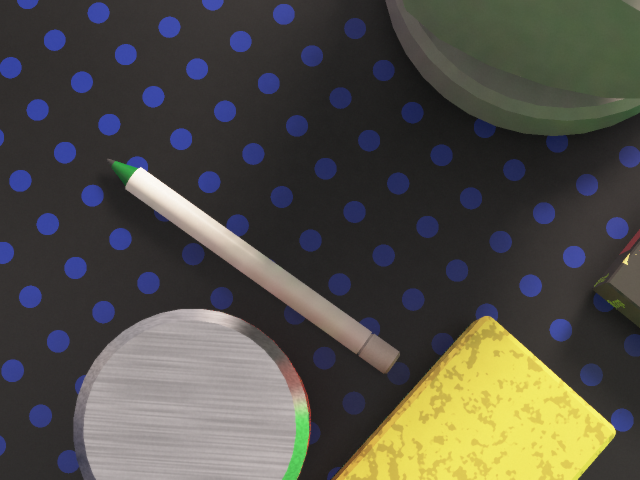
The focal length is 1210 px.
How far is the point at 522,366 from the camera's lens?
1.479ft

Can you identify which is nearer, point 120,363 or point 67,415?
point 120,363

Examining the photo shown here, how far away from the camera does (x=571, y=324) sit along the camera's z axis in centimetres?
49.1

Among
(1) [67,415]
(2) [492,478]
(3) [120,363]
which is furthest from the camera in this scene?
(1) [67,415]

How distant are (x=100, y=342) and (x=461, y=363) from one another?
14.6 cm

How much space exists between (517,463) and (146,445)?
0.146 meters

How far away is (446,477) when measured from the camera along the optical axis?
0.445 m

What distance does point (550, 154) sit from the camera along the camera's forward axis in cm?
50.0

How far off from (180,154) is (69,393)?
10.7 cm

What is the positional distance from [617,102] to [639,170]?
0.142ft

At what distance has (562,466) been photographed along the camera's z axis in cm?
44.6

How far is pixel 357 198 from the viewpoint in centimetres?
49.7

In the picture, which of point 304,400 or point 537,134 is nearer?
point 304,400

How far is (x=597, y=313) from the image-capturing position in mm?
491

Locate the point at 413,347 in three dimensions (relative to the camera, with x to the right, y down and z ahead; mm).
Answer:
(38, 43, 489)

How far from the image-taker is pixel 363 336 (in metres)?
0.479

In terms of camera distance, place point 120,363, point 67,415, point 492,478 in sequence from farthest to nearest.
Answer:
point 67,415
point 492,478
point 120,363

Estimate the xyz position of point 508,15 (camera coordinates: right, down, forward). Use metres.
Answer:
(0.063, -0.075, 0.407)

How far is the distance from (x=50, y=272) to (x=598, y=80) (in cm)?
22.8

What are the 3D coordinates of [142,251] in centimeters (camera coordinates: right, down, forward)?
(-7.2, 0.5, 49.4)

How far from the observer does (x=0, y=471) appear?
0.482 metres

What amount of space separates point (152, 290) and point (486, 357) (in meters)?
0.138

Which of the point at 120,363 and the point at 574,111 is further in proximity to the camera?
the point at 574,111
